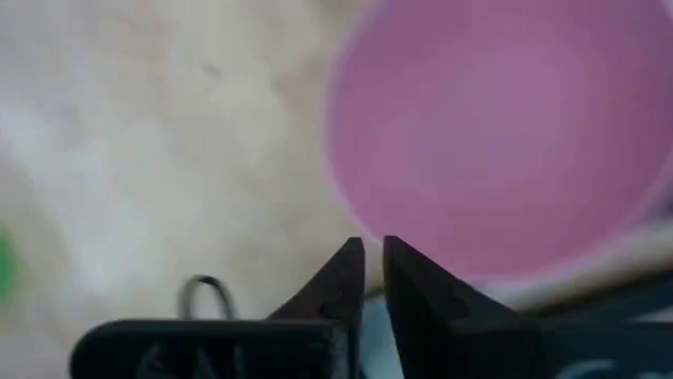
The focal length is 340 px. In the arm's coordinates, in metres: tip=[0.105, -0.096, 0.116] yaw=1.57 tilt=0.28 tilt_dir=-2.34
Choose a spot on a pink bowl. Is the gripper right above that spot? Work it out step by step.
Pink bowl: at (501, 122)
Spot straight below the gripper: (390, 188)
Gap right in the image ≈ 0.066 m
Gap up in the image ≈ 0.043 m
Image right, in the arm's axes = (cos(yaw), sin(yaw)) = (cos(1.57), sin(1.57)) = (0.001, 1.000)
Image up, in the arm's axes = (-sin(yaw), cos(yaw)) = (-1.000, 0.001)
Move = gap right * image right + gap up * image up = 0.066 * (0.001, 1.000) + 0.043 * (-1.000, 0.001) = (-0.043, 0.066) m
New position = tip + move = (0.105, -0.096) + (-0.043, 0.066) = (0.062, -0.030) m
Distance to move = sqrt((-0.043)^2 + 0.066^2) = 0.079 m
Lined up (within 0.02 m)? 0.079 >= 0.02, so no
